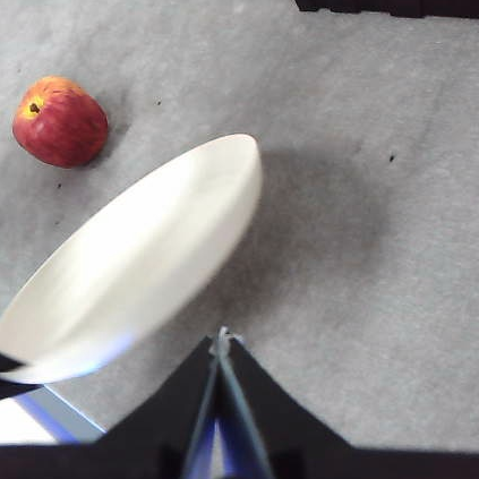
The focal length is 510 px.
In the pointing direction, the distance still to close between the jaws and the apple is three hundred eleven millimetres.
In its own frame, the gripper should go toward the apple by one hundred thirty-four millimetres to the left and seventeen millimetres up.
